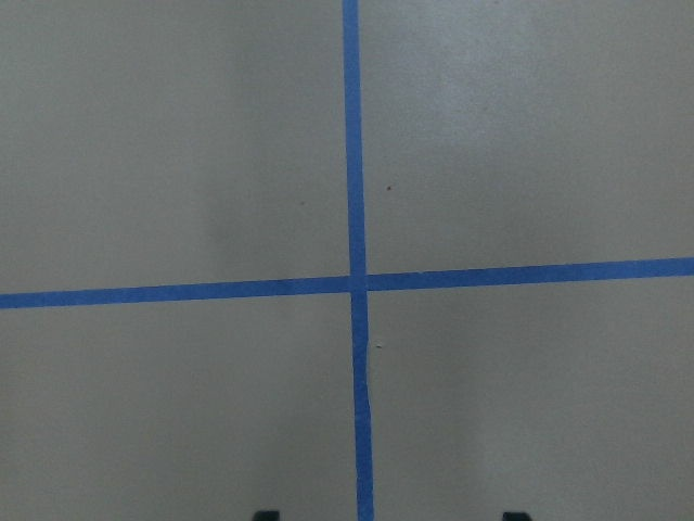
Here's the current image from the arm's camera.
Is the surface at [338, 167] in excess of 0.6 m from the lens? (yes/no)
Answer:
no
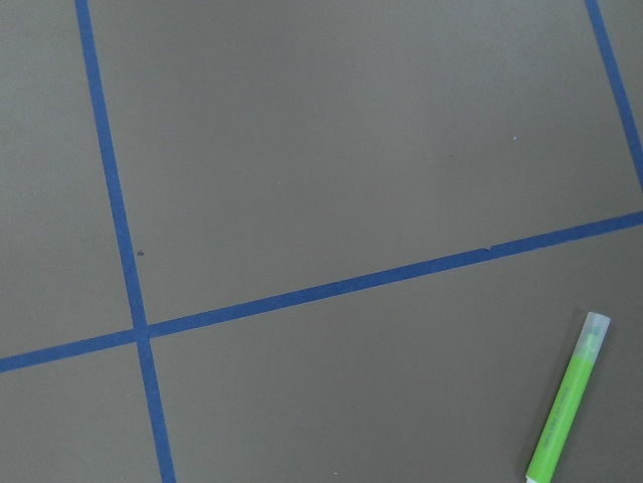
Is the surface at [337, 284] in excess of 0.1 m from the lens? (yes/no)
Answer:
yes
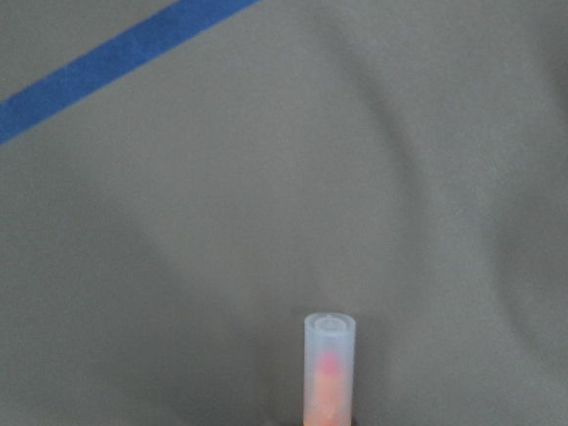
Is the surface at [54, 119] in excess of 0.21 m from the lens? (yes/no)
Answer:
no
